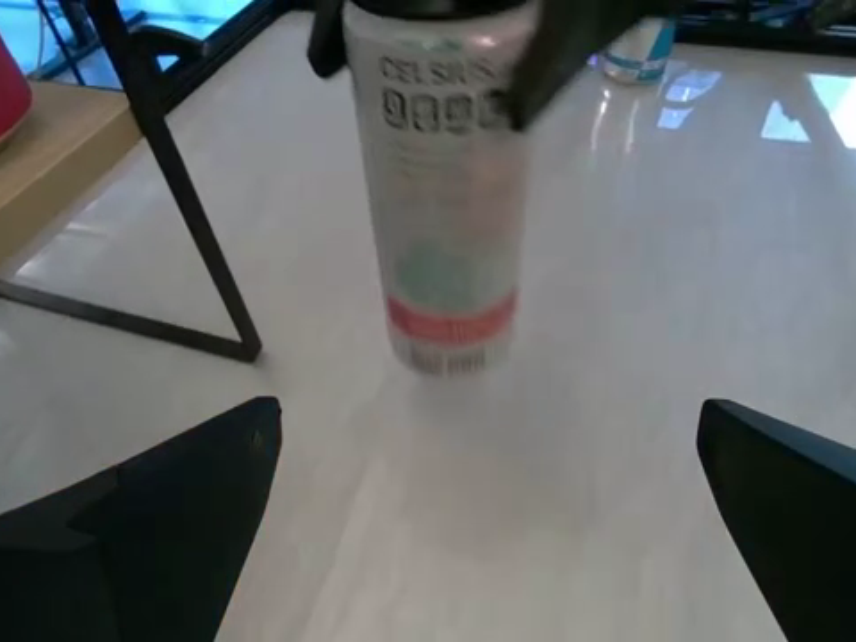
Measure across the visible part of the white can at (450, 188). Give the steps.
Physical size ≈ 4.9 cm
Opposite edges: (370, 188), (525, 188)
Size in pixels = 525 − 370 = 155 px
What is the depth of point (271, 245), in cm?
36.6
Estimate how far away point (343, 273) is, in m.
0.346
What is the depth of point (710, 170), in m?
0.401
